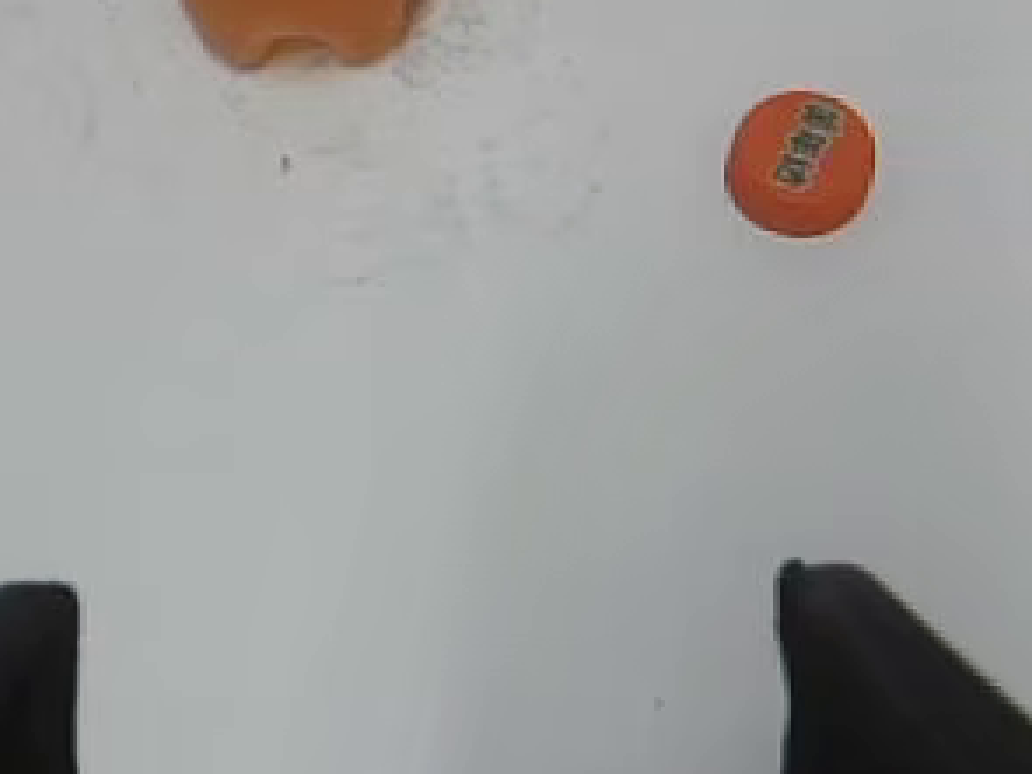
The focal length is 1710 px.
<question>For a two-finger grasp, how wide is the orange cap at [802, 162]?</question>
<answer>It's about 28 millimeters across.</answer>
